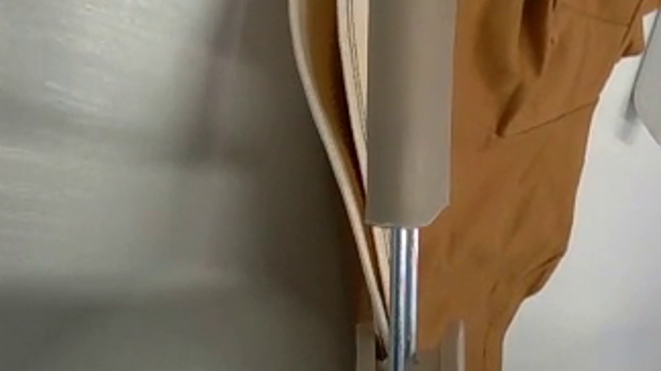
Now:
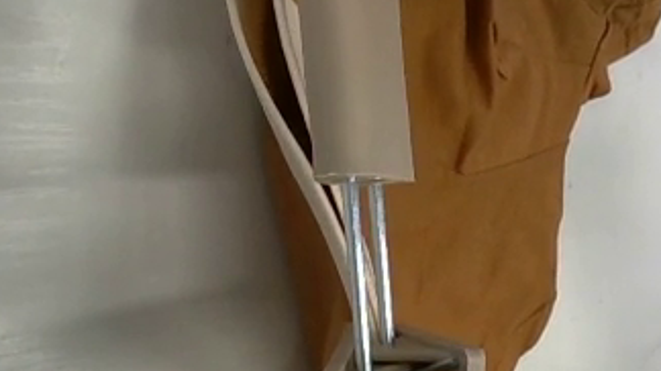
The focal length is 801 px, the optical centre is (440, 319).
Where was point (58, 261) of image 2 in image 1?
[132, 242]
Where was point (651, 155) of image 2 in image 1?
[602, 259]
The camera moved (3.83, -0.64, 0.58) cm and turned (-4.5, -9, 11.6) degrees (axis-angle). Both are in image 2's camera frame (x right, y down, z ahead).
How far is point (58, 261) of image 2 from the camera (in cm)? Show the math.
Match in image 1: (132, 242)
Lens distortion: small
Corrected for the turn = (132, 242) rotated by (4.5, 9, -11.6) degrees = (252, 232)
Shift in x = 252 - 58 = 194 px
Pixels from centre = 252 - 440 = -188 px
Depth = (focal length * move right - pixels from centre * move ahead) / shift = (801 * 3.83 - (-188) * 0.58) / 194 = (3067.83 - (-109.04)) / 194 = 3176.87 / 194 = 16.4 cm
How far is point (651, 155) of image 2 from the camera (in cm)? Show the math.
Match in image 1: (602, 259)
Lens distortion: small
Corrected for the turn = (602, 259) rotated by (4.5, 9, -11.6) degrees = (717, 145)
Shift in x = 717 - 651 = 66 px
Pixels from centre = 717 - 440 = 277 px
Depth = (focal length * move right - pixels from centre * move ahead) / shift = (801 * 3.83 - 277 * 0.58) / 66 = (3067.83 - 160.66) / 66 = 2907.17 / 66 = 44.0 cm
